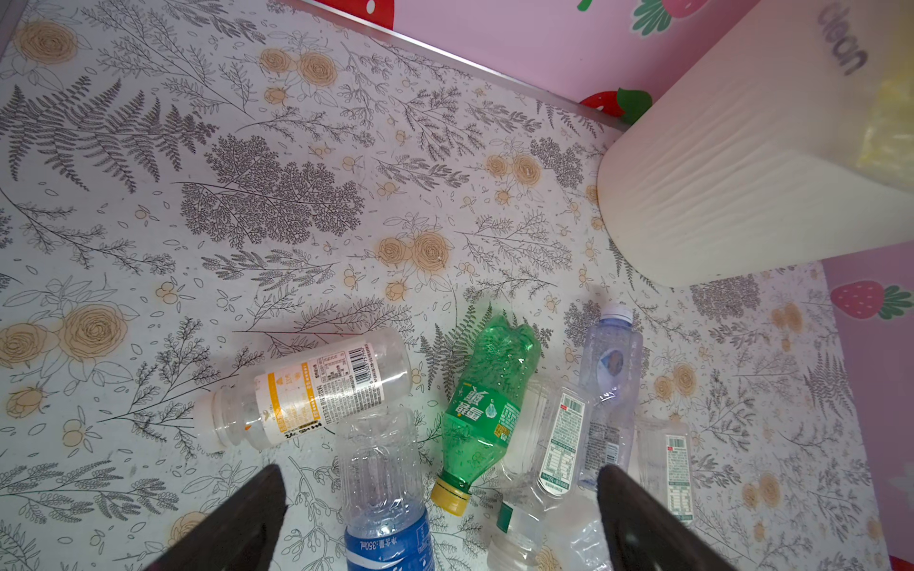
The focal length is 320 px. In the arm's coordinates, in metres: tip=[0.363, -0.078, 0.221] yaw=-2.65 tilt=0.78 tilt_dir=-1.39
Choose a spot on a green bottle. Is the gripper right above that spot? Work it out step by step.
Green bottle: pixel (483, 411)
Where the gripper would land: (378, 431)
Offset right in the picture: about 0.084 m
Offset up in the picture: about 0.013 m
Picture right, in the arm's axes = (cos(yaw), sin(yaw)) = (cos(-2.65), sin(-2.65)) = (-0.882, -0.472)
Picture up, in the arm's axes = (-sin(yaw), cos(yaw)) = (0.472, -0.882)
Move = offset right * picture right + offset up * picture up = 0.084 * (-0.882, -0.472) + 0.013 * (0.472, -0.882) = (-0.068, -0.051) m
Target = tip + move = (0.363, -0.078) + (-0.068, -0.051) = (0.295, -0.129) m
Distance to move = sqrt((-0.068)^2 + (-0.051)^2) = 0.085 m
Lined up (within 0.02 m)? 0.085 >= 0.02, so no
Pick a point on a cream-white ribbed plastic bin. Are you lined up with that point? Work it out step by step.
Cream-white ribbed plastic bin: pixel (731, 193)
Where the gripper would land: (378, 431)
Offset right in the picture: about 0.302 m
Offset up in the picture: about 0.192 m
Picture right, in the arm's axes = (cos(yaw), sin(yaw)) = (cos(-2.65), sin(-2.65)) = (-0.882, -0.472)
Picture up, in the arm's axes = (-sin(yaw), cos(yaw)) = (0.472, -0.882)
Move = offset right * picture right + offset up * picture up = 0.302 * (-0.882, -0.472) + 0.192 * (0.472, -0.882) = (-0.176, -0.312) m
Target = tip + move = (0.363, -0.078) + (-0.176, -0.312) = (0.187, -0.390) m
Distance to move = sqrt((-0.176)^2 + (-0.312)^2) = 0.358 m
Lined up (within 0.02 m)? 0.358 >= 0.02, so no
